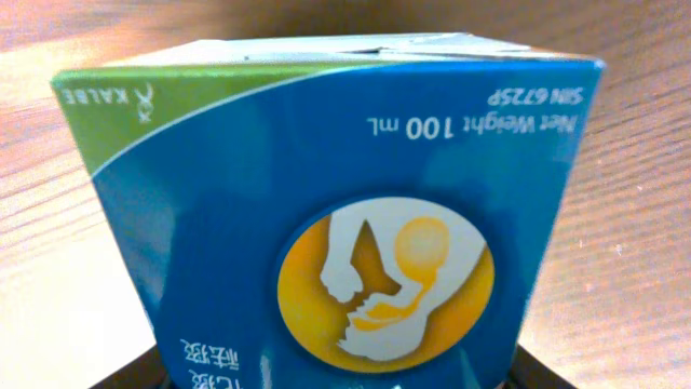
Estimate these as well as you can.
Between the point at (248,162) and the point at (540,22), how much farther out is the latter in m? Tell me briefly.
0.048 m.
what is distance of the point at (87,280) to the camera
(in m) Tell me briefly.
About 0.128 m.
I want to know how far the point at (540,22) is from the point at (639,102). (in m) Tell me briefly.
Close to 0.040 m.
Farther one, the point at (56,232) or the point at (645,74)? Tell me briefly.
Looks like the point at (56,232).
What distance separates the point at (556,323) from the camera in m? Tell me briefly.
About 0.141 m.
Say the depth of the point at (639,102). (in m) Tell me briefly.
The camera is 0.100 m from the point at (639,102).
